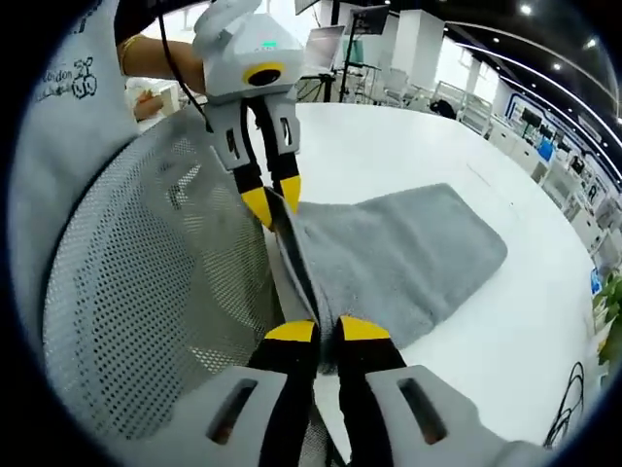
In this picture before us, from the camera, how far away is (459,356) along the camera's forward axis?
0.155 m

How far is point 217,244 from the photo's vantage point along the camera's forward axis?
0.602ft

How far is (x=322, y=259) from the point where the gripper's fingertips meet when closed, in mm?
89

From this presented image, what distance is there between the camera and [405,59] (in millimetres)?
2951

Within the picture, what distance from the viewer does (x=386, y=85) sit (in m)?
2.885

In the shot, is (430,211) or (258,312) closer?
(258,312)

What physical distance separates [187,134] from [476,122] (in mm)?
3193

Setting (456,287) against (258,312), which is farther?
(456,287)

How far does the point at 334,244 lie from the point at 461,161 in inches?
20.63

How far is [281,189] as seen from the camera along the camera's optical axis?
0.184 metres

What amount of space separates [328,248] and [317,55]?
0.954 metres

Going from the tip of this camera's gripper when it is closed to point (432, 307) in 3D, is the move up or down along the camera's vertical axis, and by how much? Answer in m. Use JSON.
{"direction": "down", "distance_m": 0.031}

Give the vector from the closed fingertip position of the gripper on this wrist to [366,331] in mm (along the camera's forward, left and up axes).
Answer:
(-37, -11, 4)

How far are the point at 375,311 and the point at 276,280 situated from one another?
107 mm

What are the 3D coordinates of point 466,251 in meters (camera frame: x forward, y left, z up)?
(0.230, -0.197, -0.032)

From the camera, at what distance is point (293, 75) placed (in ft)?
0.388

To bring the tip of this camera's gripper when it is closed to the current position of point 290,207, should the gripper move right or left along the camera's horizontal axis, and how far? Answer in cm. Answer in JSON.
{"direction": "left", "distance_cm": 3.9}

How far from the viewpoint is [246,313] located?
16.9cm

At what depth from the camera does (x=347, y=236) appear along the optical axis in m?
0.240

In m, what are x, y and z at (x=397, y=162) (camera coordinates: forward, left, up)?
(0.410, -0.165, 0.140)

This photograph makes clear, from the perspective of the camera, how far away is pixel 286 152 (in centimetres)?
17.6

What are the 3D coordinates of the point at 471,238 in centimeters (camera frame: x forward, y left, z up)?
(24.4, -22.0, -1.6)

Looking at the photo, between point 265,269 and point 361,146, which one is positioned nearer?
point 265,269

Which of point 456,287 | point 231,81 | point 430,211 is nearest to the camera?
point 231,81

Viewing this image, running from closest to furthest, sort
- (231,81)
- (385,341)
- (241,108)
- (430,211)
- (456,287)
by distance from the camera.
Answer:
(385,341), (231,81), (241,108), (456,287), (430,211)

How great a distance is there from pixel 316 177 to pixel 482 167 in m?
0.557

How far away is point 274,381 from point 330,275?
151 mm
